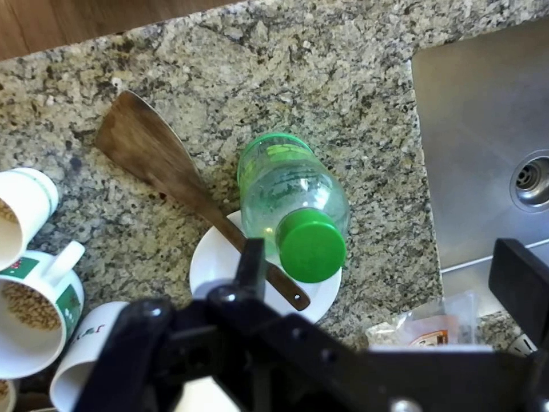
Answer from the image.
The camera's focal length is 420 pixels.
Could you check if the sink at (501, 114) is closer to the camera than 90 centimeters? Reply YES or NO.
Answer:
YES.
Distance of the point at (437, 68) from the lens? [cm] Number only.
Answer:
63.3
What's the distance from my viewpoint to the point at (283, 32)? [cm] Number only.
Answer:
45.1
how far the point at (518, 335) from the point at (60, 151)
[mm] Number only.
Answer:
668
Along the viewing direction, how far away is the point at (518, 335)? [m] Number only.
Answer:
0.613
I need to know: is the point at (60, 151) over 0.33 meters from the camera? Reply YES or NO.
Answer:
YES.
